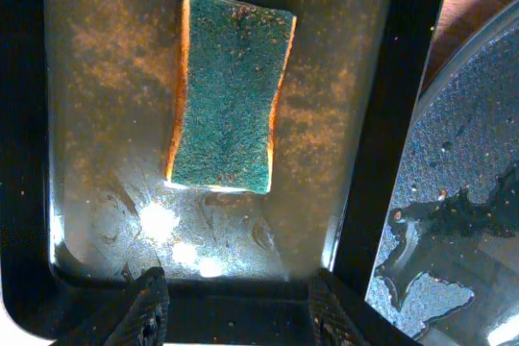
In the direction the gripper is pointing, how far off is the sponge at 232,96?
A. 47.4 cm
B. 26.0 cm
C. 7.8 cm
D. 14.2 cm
C. 7.8 cm
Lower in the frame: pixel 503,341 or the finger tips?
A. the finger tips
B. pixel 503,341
B. pixel 503,341
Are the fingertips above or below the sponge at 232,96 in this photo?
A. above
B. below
B. below
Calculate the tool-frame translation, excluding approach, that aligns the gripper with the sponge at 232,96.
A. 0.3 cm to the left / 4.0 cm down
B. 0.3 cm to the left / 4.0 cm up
B. 0.3 cm to the left / 4.0 cm up
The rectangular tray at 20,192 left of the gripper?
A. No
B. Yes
B. Yes
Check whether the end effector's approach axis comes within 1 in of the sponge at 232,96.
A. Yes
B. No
B. No
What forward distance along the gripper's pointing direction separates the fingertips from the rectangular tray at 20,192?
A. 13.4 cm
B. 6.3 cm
B. 6.3 cm
